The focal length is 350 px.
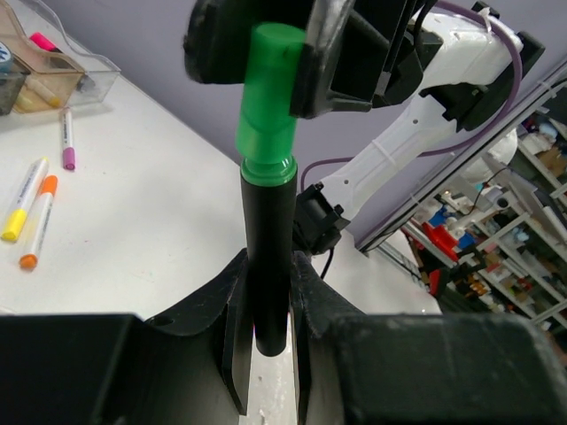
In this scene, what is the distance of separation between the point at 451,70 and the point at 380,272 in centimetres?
59.5

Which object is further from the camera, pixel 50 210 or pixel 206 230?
pixel 206 230

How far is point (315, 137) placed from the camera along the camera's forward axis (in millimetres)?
775

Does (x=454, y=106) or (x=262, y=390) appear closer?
(x=262, y=390)

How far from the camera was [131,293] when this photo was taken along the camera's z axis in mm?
356

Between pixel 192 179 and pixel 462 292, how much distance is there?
420.7 centimetres

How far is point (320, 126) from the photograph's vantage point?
29.99 inches

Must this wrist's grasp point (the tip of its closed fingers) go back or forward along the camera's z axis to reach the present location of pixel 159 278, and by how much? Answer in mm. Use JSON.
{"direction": "forward", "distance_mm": 246}

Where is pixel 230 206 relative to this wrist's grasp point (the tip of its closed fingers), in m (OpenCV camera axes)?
(-0.091, -0.035, 0.459)

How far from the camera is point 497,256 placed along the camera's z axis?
3949 millimetres

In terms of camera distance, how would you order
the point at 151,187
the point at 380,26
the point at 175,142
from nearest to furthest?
the point at 380,26
the point at 151,187
the point at 175,142

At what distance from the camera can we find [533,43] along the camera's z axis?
36.3 cm

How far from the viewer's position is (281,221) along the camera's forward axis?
0.357 ft

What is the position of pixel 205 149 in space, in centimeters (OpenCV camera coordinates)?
(-16.1, -13.7, 69.7)

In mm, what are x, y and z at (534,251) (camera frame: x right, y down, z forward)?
(2889, 390, 3985)

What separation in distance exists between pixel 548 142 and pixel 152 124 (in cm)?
399.3

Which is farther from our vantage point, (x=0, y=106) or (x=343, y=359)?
(x=0, y=106)

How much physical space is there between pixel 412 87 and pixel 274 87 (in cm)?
23.4

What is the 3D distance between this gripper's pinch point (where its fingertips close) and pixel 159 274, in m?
0.29

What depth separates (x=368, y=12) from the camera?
0.403 feet

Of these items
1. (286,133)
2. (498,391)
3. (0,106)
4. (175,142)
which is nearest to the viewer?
(498,391)

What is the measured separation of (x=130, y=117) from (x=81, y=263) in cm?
33.2

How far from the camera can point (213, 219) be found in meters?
0.55

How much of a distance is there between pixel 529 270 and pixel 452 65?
14.818 feet

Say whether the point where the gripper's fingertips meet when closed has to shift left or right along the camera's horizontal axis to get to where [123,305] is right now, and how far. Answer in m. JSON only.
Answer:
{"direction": "left", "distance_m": 0.155}

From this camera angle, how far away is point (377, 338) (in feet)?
0.11

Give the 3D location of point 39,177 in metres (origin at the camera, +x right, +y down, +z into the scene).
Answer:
(-0.264, -0.043, 0.367)
